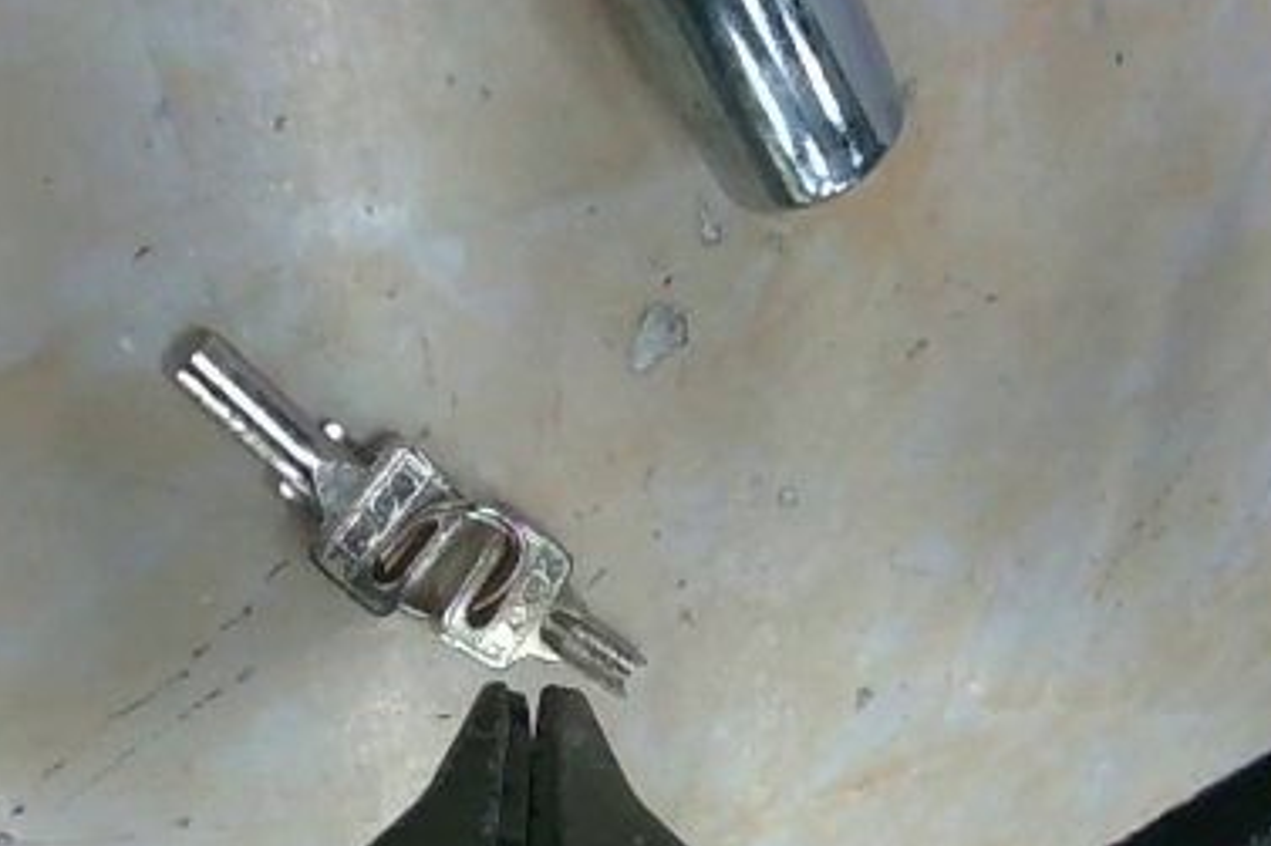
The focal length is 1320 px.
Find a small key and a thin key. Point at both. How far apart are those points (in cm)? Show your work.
Small key: pixel (402, 544), depth ≈ 15.7 cm
Thin key: pixel (321, 470), depth ≈ 14.8 cm
Gap across the image ≈ 1.2 cm
Depth gap = 15.7 - 14.8 = 0.9 cm
Distance = √(gap across the image² + depth gap²) = √(1.2² + 0.9²) = 1.5 cm
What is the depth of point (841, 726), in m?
0.227
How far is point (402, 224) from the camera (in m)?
0.139
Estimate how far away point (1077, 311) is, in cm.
20.6
